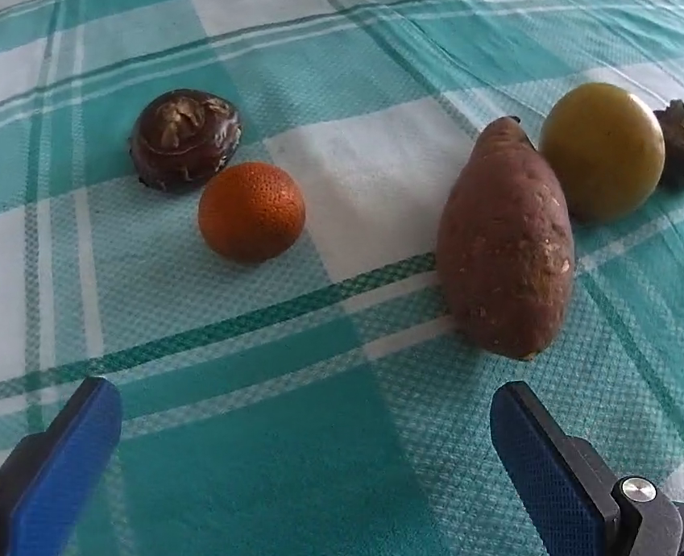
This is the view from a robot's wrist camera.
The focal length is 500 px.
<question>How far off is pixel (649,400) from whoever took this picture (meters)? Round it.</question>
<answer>0.13 m</answer>
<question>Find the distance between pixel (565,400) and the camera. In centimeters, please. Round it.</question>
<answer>13 cm</answer>
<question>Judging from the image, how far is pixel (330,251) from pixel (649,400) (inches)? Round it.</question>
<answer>4 in</answer>
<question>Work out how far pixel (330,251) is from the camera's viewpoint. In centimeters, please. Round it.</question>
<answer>16 cm</answer>
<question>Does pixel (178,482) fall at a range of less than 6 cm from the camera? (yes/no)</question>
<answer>No</answer>
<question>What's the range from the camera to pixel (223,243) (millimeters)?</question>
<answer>140 mm</answer>
